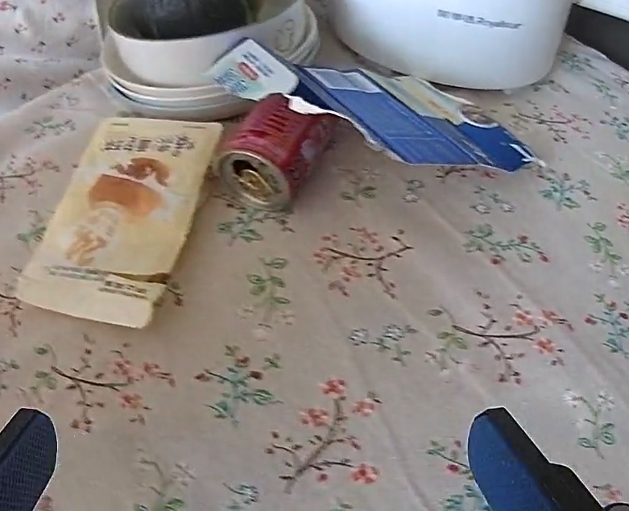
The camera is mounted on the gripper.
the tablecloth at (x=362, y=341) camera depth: 24.4 centimetres
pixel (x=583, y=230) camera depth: 29.2 centimetres
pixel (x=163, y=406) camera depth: 22.1 centimetres
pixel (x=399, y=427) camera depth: 21.7 centimetres
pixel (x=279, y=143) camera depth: 27.1 centimetres
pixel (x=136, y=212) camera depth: 27.1 centimetres
